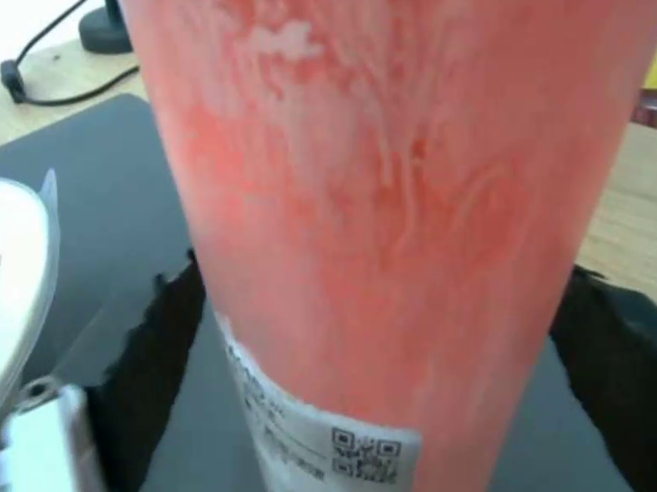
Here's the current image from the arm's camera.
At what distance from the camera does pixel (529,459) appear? In camera coordinates, pixel (529,459) has a depth of 18.2 cm.
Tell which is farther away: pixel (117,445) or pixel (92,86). As for pixel (117,445) and pixel (92,86), the farther away is pixel (92,86).
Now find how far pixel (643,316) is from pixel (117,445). The real-world distance between pixel (117,445) and pixel (643,316) is approximately 11.4 cm.
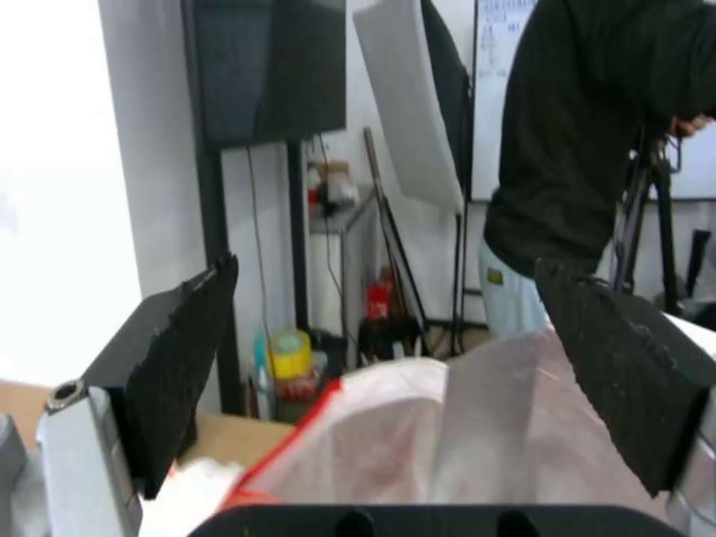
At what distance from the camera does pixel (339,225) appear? In camera coordinates, pixel (339,225) has a depth of 180.2 cm.
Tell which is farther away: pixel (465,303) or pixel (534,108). As for pixel (465,303) and pixel (534,108), the farther away is pixel (465,303).
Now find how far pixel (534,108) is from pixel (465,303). The real-world distance between pixel (465,303) and pixel (534,108) is approximately 202.5 cm.
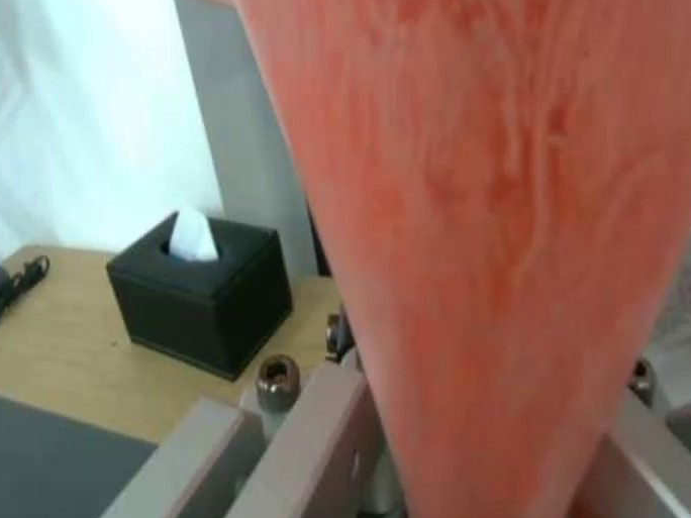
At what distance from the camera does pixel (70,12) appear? In camera coordinates, pixel (70,12) has a depth of 74.5 cm.
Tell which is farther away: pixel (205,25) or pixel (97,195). As for pixel (205,25) and pixel (97,195), the farther away is pixel (97,195).
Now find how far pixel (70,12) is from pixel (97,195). The real-world distance between pixel (97,195) and pixel (70,12) is approximately 23.9 cm.
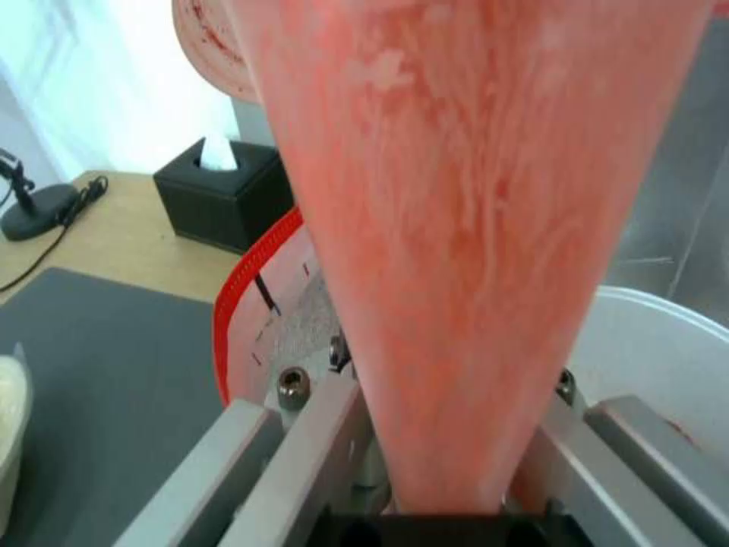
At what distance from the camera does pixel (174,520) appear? In camera coordinates, pixel (174,520) has a depth of 6.0 cm.
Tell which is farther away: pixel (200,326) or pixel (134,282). As for pixel (200,326) and pixel (134,282), the farther away is pixel (134,282).
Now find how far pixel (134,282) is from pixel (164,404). The real-world distance between pixel (164,404) and pixel (134,282) is approximately 24.6 cm.
